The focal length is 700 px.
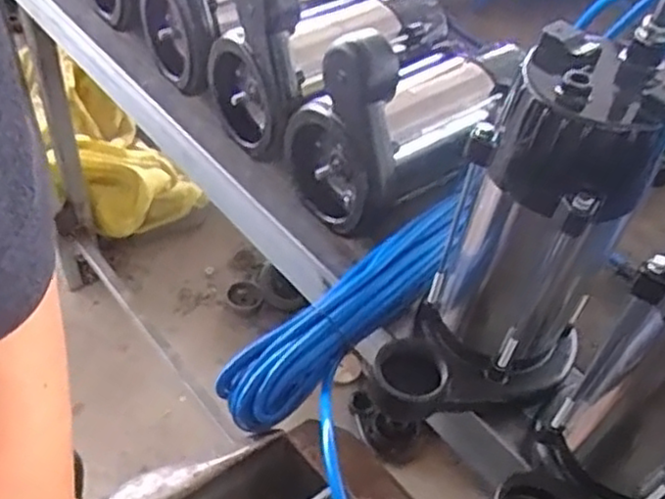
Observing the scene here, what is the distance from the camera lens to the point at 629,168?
403mm

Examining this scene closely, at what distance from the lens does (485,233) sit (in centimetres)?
57.1

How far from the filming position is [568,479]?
46.7 centimetres

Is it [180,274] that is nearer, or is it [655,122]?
[655,122]

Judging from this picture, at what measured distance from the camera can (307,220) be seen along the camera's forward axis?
66.1 centimetres

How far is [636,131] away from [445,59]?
33.0 cm

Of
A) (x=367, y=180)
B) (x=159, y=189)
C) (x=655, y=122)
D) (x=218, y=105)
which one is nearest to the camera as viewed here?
(x=655, y=122)

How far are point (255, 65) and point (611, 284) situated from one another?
1.206 ft

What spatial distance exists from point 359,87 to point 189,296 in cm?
114.2

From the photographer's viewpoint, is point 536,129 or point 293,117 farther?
point 293,117

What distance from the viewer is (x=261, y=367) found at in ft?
1.746

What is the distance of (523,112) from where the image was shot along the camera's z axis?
1.360 feet

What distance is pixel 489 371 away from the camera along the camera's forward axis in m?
0.524

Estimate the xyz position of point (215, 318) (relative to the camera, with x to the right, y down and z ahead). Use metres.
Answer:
(-0.274, 0.163, 1.600)

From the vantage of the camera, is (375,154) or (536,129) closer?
(536,129)

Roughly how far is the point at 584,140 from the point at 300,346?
0.247m

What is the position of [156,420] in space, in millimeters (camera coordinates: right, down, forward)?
(-365, 351, 1375)

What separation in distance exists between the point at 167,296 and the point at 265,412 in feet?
3.772

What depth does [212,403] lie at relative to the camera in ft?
4.081

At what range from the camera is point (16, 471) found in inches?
8.52

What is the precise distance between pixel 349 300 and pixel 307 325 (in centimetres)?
3.8

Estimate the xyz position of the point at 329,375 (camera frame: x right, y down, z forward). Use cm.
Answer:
(-0.4, 9.8, 53.4)

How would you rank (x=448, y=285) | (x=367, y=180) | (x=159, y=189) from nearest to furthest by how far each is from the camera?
(x=448, y=285) < (x=367, y=180) < (x=159, y=189)
